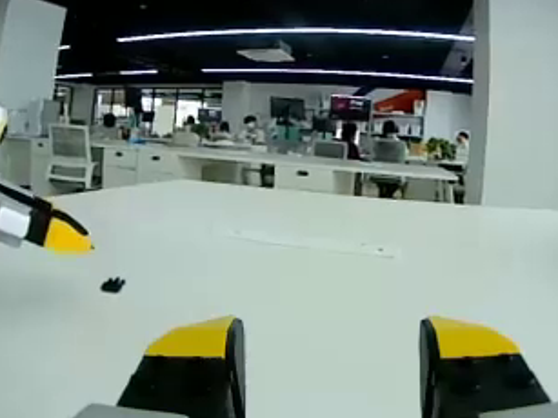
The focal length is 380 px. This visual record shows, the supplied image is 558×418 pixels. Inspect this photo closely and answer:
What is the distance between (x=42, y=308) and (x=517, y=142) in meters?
3.299

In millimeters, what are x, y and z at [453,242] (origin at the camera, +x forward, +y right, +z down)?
(620, 301, 65)

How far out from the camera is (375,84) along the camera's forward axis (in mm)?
4504

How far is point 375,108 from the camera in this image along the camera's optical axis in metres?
4.554

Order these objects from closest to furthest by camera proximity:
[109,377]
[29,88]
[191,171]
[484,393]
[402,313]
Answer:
[484,393] → [109,377] → [402,313] → [191,171] → [29,88]

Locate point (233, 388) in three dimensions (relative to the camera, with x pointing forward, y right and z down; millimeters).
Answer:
(86, -12, 44)

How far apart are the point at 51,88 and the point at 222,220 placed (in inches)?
188.21

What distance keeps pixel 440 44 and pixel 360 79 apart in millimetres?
1115

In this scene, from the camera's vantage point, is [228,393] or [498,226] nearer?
[228,393]

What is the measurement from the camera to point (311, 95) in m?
4.679

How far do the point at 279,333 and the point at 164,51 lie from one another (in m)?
5.290

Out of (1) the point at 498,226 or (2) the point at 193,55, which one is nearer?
(1) the point at 498,226

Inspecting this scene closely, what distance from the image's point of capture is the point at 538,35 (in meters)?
2.490

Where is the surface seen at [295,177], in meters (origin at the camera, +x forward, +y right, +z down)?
(2.674, 0.114, -0.222)

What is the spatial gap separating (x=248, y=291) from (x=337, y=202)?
652 mm

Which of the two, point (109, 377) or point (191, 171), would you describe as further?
point (191, 171)

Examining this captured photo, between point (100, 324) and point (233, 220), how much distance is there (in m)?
0.458

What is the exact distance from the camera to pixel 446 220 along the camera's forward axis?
82.3 cm

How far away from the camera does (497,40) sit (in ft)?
8.567

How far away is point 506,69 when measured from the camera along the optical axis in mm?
2631

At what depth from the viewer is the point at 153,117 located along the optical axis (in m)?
5.010

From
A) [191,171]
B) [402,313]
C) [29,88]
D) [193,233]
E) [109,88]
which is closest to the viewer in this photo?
[402,313]

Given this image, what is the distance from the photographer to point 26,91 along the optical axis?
3.864 metres
